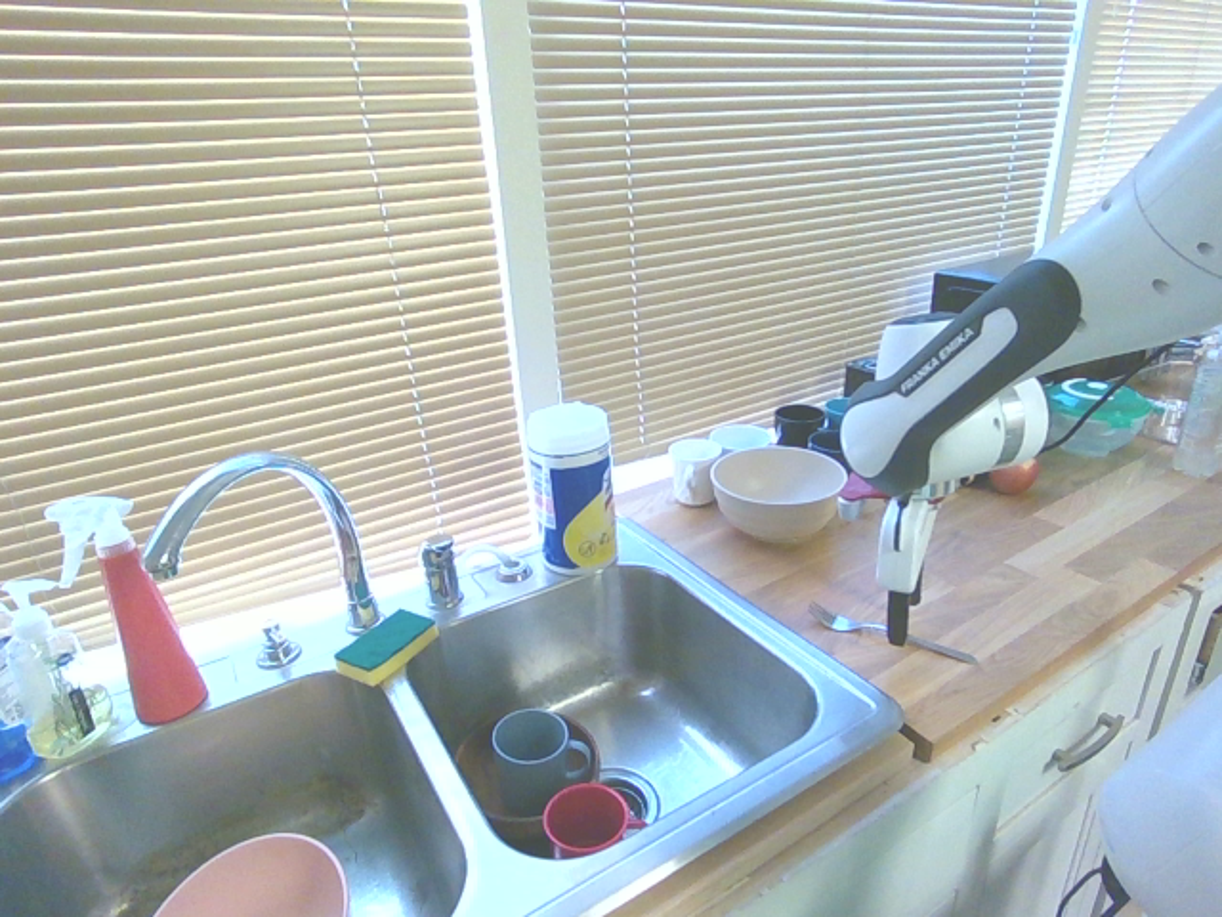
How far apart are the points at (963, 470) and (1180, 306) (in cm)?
22.0
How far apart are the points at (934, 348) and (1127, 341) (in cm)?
12.0
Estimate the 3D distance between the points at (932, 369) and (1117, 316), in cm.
12.4
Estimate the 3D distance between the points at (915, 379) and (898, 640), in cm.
35.7
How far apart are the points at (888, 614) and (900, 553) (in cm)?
10.9
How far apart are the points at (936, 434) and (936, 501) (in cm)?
21.2
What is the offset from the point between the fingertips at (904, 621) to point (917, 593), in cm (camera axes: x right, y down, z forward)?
2.4, -2.9, 2.2
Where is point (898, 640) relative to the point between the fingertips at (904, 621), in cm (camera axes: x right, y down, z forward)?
-2.2, 1.2, -4.2
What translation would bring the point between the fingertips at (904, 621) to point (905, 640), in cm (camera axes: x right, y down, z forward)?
-1.6, 1.0, -4.6
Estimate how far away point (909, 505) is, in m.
0.74
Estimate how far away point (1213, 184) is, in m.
0.39
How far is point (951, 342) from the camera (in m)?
0.54
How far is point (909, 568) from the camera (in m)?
0.72
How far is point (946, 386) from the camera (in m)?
0.55
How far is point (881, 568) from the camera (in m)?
0.73
